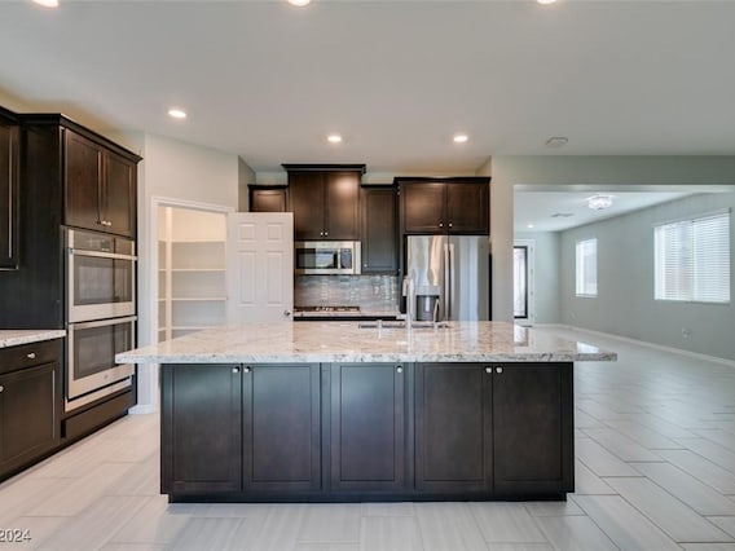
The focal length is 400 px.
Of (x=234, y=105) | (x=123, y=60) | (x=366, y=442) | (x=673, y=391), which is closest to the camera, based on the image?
(x=366, y=442)

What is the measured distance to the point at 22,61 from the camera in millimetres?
2636

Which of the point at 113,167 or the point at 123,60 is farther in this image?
the point at 113,167

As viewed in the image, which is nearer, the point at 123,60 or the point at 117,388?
the point at 123,60

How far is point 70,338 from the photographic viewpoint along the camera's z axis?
2979mm

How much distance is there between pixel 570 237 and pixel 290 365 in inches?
390

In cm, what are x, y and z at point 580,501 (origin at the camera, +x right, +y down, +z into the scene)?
(121, 129, 225)

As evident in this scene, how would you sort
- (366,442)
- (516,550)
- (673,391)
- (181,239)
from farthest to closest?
(181,239) > (673,391) > (366,442) > (516,550)

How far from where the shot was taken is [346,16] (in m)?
2.17

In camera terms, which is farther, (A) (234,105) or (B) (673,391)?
(B) (673,391)

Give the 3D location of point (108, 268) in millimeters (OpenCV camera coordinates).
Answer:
(-2222, -61, 3423)

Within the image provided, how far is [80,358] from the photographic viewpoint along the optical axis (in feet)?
10.1

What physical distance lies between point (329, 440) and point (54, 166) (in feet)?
9.19

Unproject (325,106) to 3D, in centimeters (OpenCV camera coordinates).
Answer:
(-35, -139, 328)

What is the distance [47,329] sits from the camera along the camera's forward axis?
9.52ft

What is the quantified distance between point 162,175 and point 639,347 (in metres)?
8.23

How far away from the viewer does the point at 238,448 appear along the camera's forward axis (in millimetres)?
2167

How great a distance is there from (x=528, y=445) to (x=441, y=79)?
2.45 meters

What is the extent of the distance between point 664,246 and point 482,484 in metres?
6.95

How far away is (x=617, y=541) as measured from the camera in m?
1.91

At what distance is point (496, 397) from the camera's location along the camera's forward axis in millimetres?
2177

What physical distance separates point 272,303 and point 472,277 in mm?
2291

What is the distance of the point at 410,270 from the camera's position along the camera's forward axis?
4.61 m
